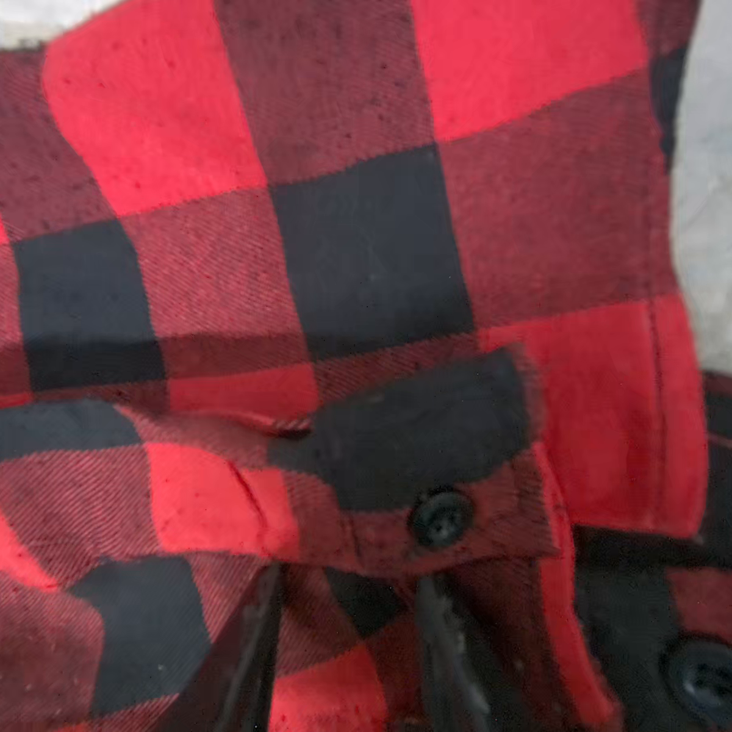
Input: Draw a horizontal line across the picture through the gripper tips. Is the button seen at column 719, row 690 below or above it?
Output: below
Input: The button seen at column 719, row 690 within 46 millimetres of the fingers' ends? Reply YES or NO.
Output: NO
